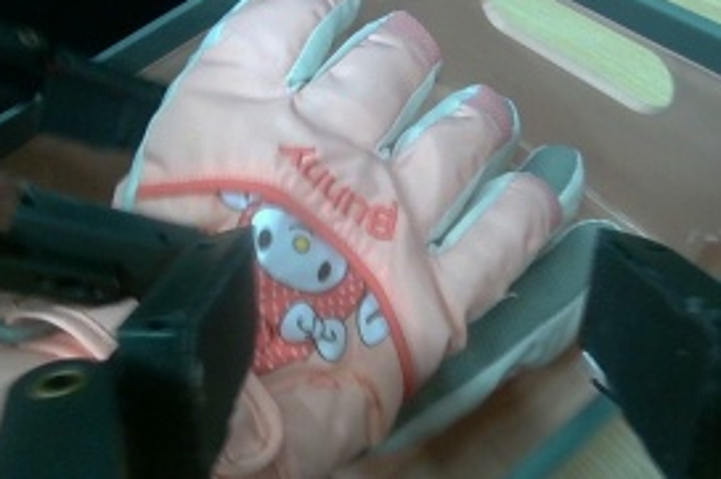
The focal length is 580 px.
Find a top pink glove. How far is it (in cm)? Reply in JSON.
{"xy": [292, 146], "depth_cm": 13.0}
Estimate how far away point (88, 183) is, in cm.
22.2
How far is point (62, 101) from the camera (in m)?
0.159
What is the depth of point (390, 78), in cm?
15.0
